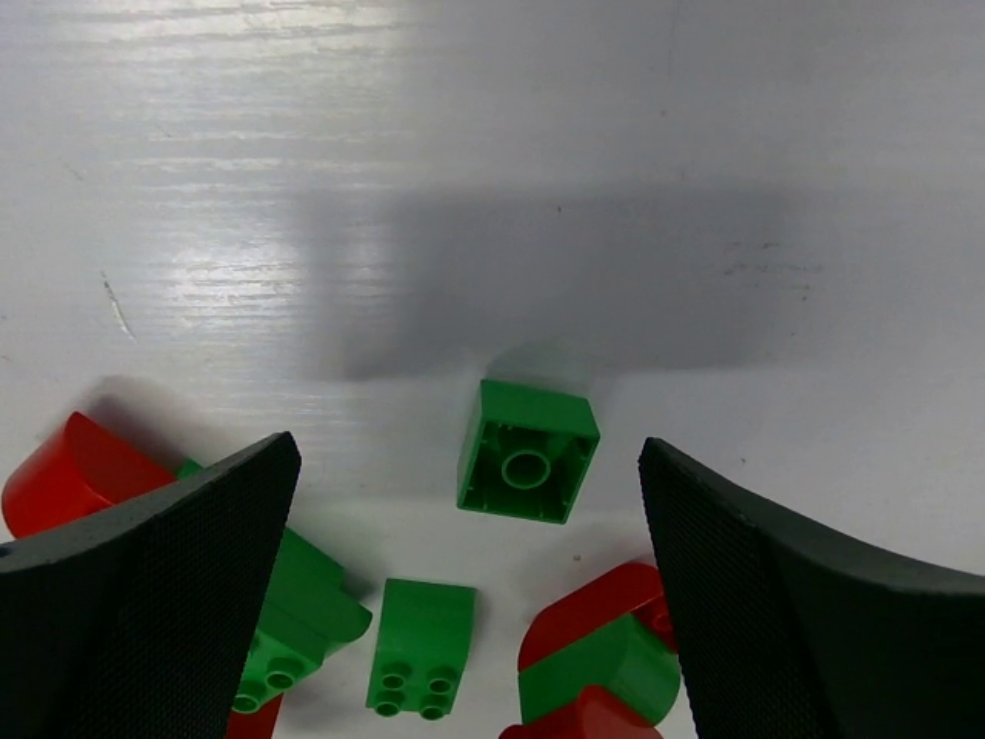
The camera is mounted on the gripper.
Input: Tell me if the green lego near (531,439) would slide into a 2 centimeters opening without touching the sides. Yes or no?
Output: No.
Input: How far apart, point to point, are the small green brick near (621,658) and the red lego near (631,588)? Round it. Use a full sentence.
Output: The estimated distance from the red lego near (631,588) to the small green brick near (621,658) is 2 centimeters.
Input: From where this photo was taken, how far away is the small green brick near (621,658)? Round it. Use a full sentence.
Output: From where the picture was taken, the small green brick near (621,658) is about 19 centimeters away.
